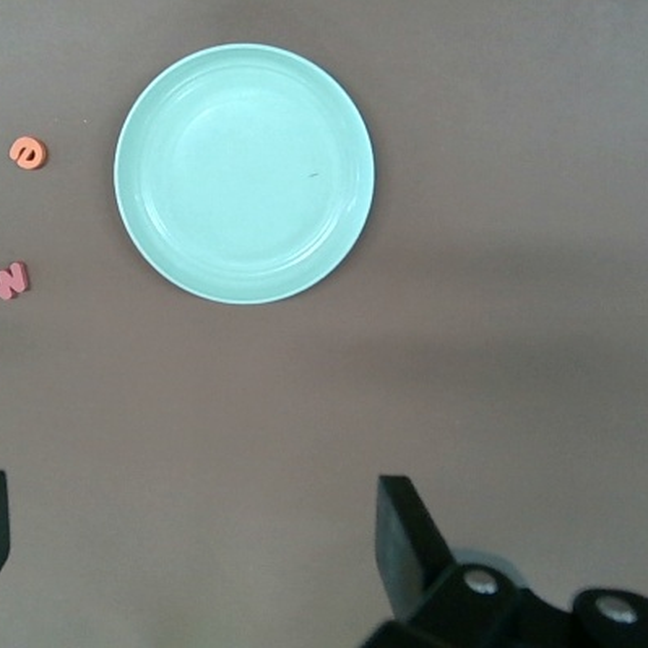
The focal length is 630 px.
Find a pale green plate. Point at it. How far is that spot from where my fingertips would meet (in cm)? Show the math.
Where the fingertips would meet: at (198, 489), depth ≈ 16.4 cm
Pale green plate: at (244, 174), depth ≈ 50.0 cm
Forward = object depth − fingertip depth = 50.0 − 16.4 = 33.6 cm
Right of the fingertips ≈ 1.5 cm
Down from the fingertips ≈ -12.8 cm
Straight-line distance = √(forward² + right² + down²) = √(33.6² + 1.5² + (-12.8)²) = 36.0 cm
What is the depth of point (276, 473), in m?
0.57
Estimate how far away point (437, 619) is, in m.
0.10
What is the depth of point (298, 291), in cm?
50.2
